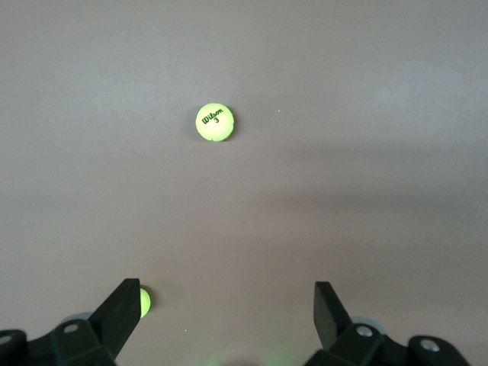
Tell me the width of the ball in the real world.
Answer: About 6.8 centimeters, judging by the image.
